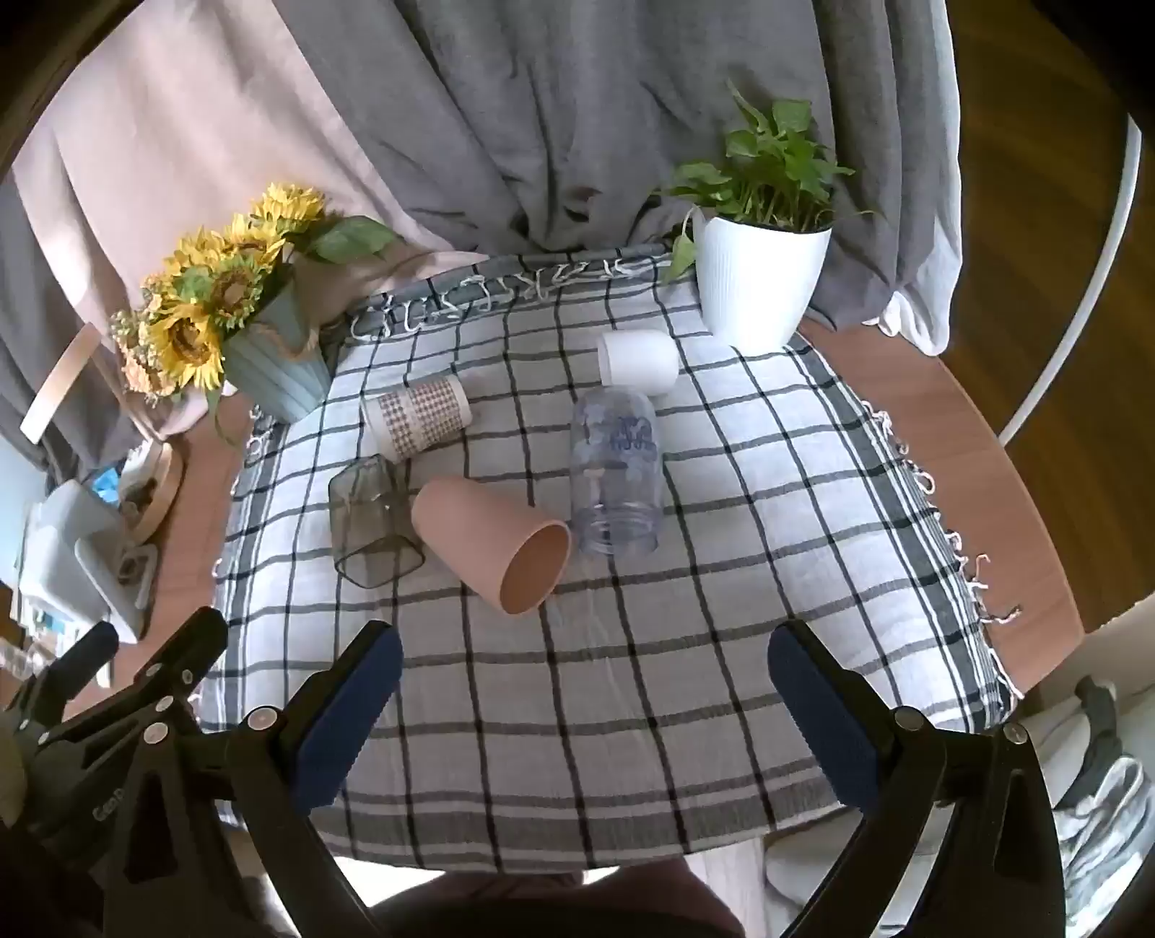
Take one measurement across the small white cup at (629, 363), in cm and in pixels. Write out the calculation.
Actual span ≈ 7.0 cm
Edges: (598, 363), (678, 363)
Apparent span = 678 - 598 = 80 px
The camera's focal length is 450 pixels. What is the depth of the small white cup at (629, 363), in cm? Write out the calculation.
Distance from the camera = focal length · actual span / apparent span = 450 · 7.0 / 80 = 39.4 cm
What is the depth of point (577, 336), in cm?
47.2
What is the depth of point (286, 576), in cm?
34.7
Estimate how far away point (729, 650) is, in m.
0.279
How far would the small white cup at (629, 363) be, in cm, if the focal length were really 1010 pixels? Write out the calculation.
Distance from the camera = focal length · actual span / apparent span = 1010 · 7.0 / 80 = 88.4 cm
